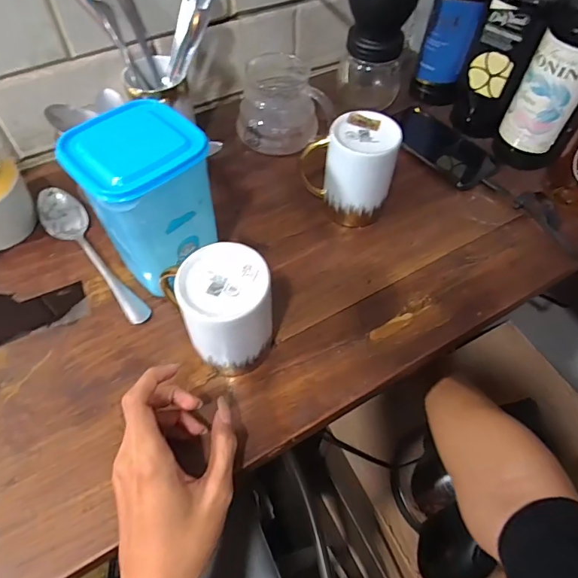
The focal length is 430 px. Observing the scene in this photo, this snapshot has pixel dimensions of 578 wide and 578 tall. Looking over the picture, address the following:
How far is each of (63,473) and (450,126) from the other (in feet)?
1.922

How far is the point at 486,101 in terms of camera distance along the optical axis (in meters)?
0.513

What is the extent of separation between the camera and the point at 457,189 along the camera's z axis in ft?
1.630

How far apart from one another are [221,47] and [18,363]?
433 mm

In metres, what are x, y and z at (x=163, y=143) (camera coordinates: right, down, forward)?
(-0.097, -0.113, 0.322)

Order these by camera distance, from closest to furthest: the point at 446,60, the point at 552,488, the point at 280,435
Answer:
the point at 552,488, the point at 280,435, the point at 446,60

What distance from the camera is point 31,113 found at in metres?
0.470

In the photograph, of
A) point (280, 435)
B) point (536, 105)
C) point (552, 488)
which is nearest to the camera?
point (552, 488)

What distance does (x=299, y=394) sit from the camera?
1.221ft

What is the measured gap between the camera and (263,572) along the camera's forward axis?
1.752ft

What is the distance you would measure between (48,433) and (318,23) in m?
0.579

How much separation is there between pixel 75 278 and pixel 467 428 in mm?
391

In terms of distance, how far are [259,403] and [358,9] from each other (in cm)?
46.4

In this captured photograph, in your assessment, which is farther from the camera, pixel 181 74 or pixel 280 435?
pixel 181 74

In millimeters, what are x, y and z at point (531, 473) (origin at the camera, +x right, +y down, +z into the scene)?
(168, 127, 305)

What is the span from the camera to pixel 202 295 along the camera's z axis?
1.017 feet

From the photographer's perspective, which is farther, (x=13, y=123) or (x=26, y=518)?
(x=13, y=123)

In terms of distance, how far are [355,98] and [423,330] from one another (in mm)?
355

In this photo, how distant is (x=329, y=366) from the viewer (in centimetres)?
38.5

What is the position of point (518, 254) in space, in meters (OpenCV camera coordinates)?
(0.243, -0.038, 0.449)

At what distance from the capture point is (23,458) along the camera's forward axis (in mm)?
343

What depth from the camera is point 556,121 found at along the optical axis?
0.458 metres

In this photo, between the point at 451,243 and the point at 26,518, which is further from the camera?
the point at 451,243
